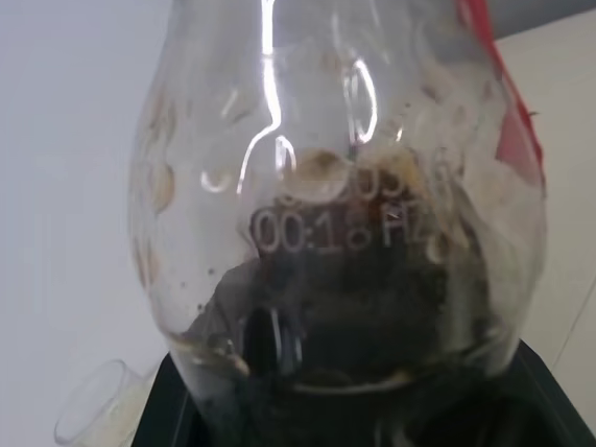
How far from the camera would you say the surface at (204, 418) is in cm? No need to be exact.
Approx. 6 centimeters
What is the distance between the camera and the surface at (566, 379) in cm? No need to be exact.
Approx. 24 centimeters
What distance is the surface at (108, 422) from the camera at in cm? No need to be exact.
Approx. 37 centimeters
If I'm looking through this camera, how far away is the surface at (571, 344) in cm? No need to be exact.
Approx. 25 centimeters
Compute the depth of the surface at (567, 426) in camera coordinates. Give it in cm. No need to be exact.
Approx. 6 centimeters
